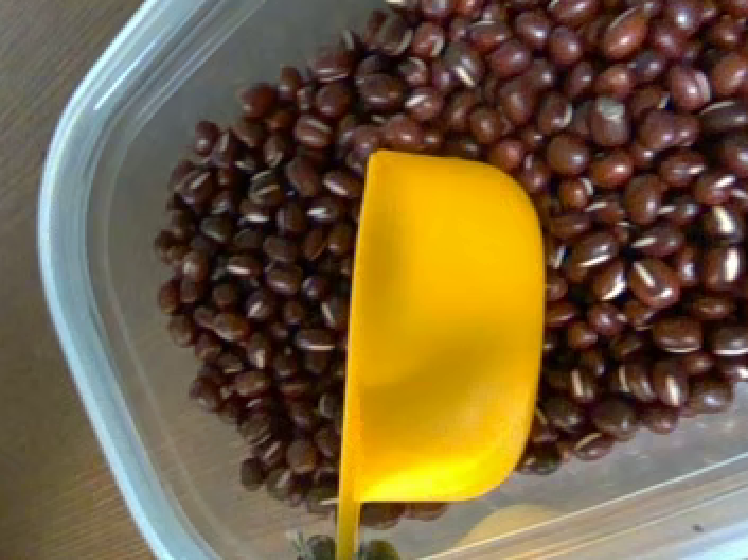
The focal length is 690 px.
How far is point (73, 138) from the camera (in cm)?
13.4
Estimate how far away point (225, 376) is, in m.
0.148
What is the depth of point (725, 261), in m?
0.109
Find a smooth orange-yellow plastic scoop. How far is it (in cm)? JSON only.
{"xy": [446, 291], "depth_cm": 10.0}
